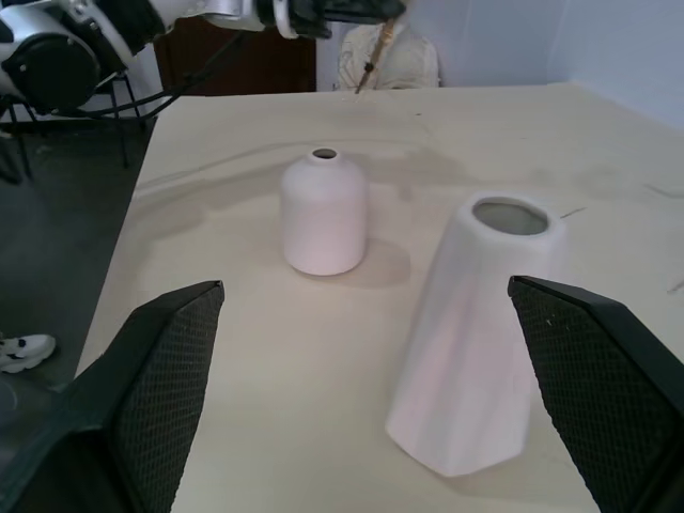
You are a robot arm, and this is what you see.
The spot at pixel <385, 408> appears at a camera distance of 10.0 inches.
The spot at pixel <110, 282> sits 13.3 inches from the camera.
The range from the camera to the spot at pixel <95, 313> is 12.1 inches.
